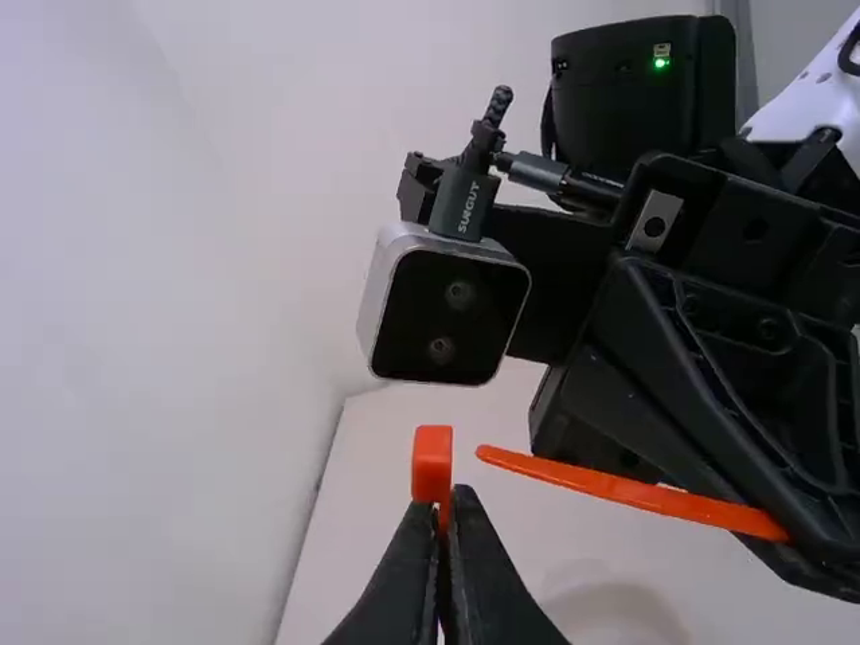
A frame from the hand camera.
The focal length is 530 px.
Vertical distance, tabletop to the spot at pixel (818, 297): 38 cm
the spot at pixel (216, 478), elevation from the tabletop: 17 cm
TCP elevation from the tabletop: 40 cm
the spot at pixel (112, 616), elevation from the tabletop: 19 cm
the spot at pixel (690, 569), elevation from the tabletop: 0 cm
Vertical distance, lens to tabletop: 46 cm
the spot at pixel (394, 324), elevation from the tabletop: 41 cm
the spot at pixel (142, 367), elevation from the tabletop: 32 cm
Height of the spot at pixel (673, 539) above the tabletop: 0 cm
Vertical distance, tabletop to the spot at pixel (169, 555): 17 cm
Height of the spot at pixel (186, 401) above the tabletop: 26 cm
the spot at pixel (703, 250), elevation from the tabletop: 40 cm
